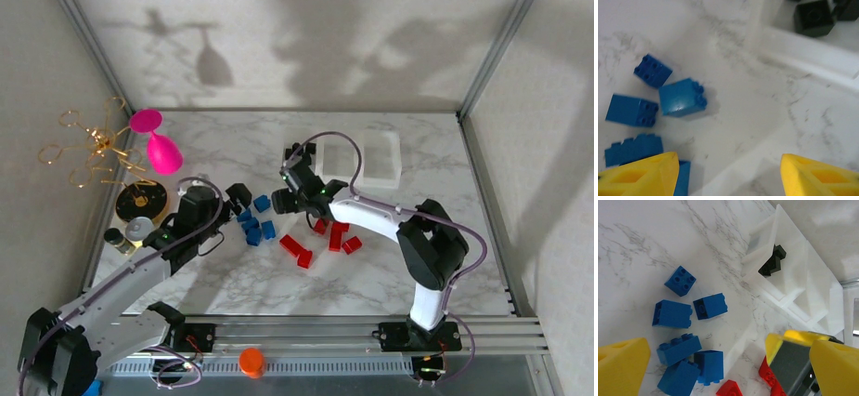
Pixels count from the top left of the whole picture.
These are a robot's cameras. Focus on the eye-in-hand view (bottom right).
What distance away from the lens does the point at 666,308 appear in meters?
0.195

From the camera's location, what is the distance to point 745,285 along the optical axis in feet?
1.112

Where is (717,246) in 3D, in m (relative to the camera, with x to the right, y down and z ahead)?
(-0.020, -0.098, 0.310)

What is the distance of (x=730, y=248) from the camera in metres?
0.332

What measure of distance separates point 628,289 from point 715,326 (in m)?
0.140

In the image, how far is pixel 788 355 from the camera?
16.7 cm

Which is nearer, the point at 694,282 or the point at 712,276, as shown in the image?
the point at 694,282

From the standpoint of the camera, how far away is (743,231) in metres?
0.368

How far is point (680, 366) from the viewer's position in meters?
0.193

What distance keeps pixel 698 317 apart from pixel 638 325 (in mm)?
86

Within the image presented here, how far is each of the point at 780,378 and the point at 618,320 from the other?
0.197 metres

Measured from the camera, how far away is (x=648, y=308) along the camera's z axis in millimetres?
211

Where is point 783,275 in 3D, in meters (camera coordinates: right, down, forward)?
(0.132, -0.051, 0.381)

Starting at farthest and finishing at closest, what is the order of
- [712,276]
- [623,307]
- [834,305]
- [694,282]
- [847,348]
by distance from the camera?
[834,305] → [712,276] → [694,282] → [623,307] → [847,348]

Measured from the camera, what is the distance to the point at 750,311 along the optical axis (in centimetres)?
33.5

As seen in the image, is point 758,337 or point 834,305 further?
point 834,305

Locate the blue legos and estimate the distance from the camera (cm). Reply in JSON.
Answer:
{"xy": [673, 314], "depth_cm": 19.9}

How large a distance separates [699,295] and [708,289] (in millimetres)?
22

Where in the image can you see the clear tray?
(789, 296)
